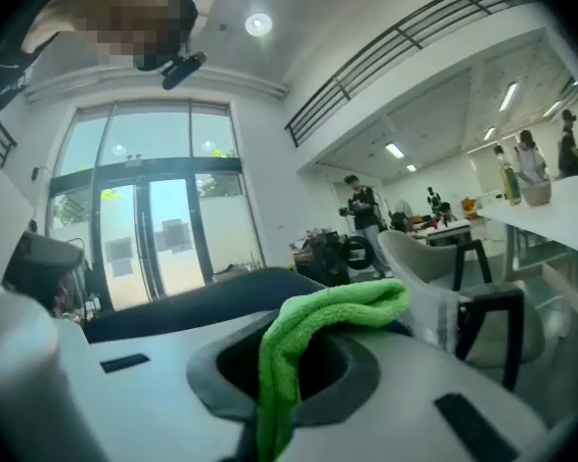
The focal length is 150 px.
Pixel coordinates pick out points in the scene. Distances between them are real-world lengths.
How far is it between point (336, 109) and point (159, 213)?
3.39 meters

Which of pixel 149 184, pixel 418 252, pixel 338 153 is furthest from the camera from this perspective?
pixel 338 153

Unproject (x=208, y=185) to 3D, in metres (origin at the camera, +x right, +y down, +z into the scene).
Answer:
(-1.358, -0.776, 2.376)

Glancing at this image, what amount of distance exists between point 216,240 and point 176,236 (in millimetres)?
600

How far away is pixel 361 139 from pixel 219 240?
3375 millimetres

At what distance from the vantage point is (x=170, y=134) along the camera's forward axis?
2.14m

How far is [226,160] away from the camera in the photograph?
261.5 centimetres

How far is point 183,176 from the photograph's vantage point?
2.15 meters

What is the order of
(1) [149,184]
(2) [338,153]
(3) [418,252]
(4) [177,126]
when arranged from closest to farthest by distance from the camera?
(3) [418,252], (1) [149,184], (4) [177,126], (2) [338,153]

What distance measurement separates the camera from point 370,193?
6.628 feet

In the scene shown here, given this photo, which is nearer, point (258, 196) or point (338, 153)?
point (258, 196)

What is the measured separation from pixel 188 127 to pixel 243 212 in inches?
81.07

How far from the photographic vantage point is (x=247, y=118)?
280.8 cm

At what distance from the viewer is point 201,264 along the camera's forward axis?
2.04 metres

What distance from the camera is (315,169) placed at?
357.0 cm

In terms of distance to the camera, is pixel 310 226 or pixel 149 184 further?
pixel 310 226

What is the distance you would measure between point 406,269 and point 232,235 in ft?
7.92

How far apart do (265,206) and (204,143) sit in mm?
1740

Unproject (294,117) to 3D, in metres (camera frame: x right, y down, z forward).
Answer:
(0.120, -2.573, 3.038)

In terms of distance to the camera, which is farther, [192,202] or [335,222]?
[335,222]

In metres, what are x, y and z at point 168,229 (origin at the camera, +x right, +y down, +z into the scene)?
(-1.751, -0.034, 1.900)

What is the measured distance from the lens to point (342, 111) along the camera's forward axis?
2.10 m

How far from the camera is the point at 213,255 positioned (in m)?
2.18
